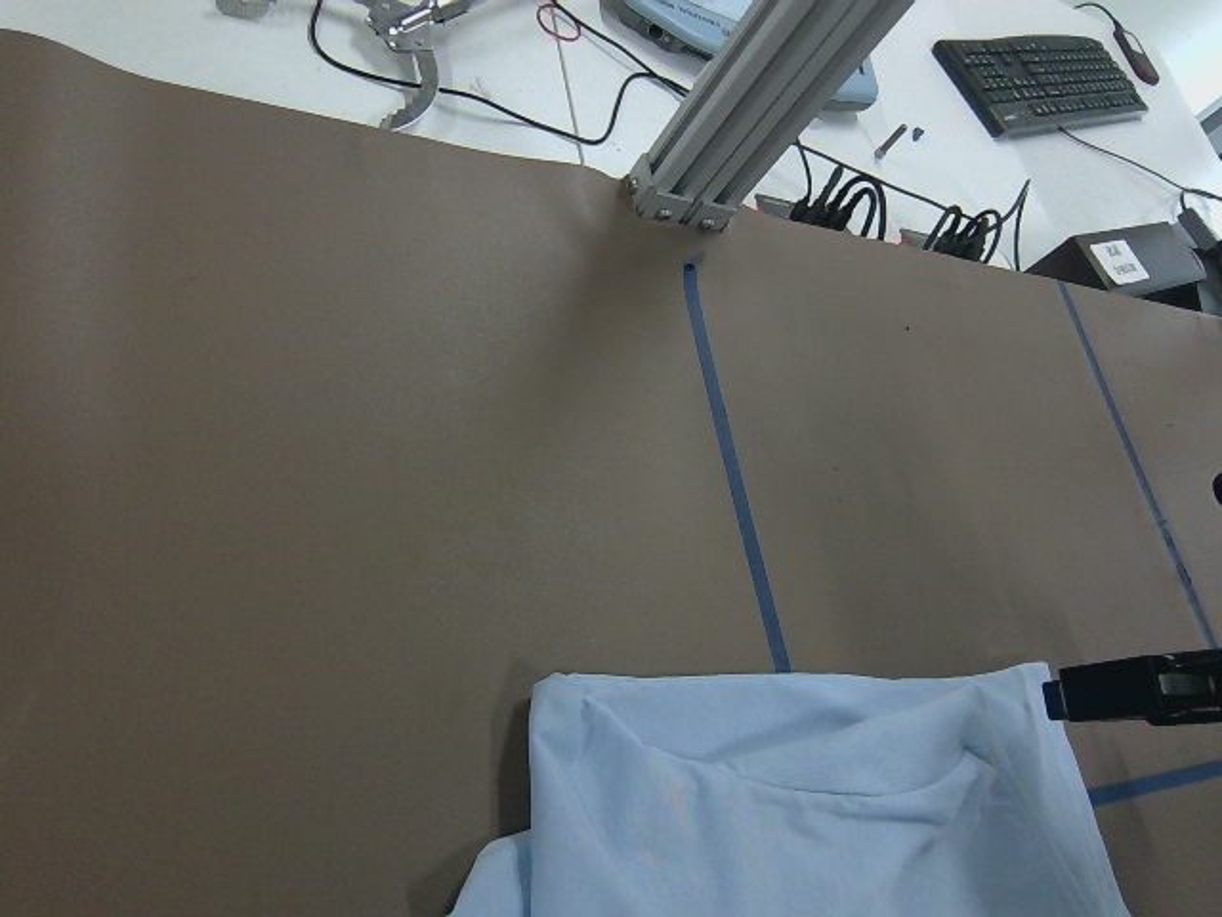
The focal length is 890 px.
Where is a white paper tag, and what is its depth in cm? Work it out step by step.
Position in the image: (1114, 256)
Edges: (1106, 242), (1132, 282)
Size in pixels = √((1132 − 1106)² + (282 − 242)²) = 48 px
Physical size ≈ 4.9 cm
Distance from the camera = focal length × physical size ÷ size in pixels = 890 × 4.9 ÷ 48 = 90.9 cm
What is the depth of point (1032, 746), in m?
0.502
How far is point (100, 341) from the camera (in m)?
0.370
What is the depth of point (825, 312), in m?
0.599
